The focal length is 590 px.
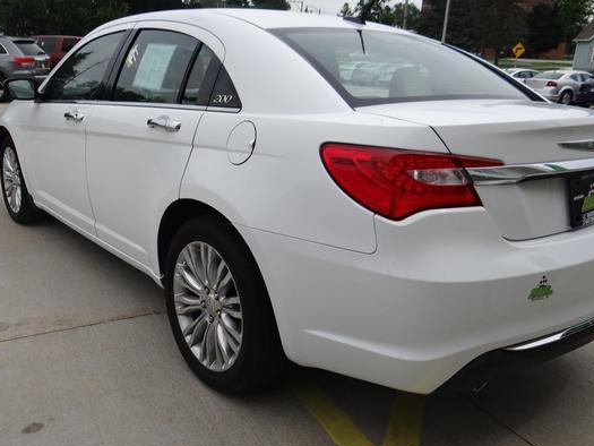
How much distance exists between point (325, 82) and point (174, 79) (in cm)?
97

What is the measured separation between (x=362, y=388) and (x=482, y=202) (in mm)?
1246

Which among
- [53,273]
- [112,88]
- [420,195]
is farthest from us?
[53,273]

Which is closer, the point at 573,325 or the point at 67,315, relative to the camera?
the point at 573,325

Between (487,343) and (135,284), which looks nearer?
(487,343)

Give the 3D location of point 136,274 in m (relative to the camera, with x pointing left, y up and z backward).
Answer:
(1.12, -0.36, -4.08)

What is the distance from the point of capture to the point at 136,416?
248cm

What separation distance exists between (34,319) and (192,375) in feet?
3.72

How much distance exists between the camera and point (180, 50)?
9.63 ft

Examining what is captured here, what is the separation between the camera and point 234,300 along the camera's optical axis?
244 cm

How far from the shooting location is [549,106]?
8.16ft

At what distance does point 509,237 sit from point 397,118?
543 millimetres

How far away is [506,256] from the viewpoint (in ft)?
6.37

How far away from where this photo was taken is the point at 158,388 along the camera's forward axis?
106 inches

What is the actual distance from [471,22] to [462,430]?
255 feet

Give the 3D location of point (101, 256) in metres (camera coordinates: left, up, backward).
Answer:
(1.47, -0.25, -4.38)

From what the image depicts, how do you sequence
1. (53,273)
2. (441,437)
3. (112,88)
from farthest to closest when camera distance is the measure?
(53,273) > (112,88) > (441,437)

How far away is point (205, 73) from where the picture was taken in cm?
271

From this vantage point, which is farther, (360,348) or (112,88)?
(112,88)

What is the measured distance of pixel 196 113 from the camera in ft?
8.61

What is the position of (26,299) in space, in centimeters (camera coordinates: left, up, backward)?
(166, -47, -357)

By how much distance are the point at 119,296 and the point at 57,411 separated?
1.26m

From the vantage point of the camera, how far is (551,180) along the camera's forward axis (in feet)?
6.87
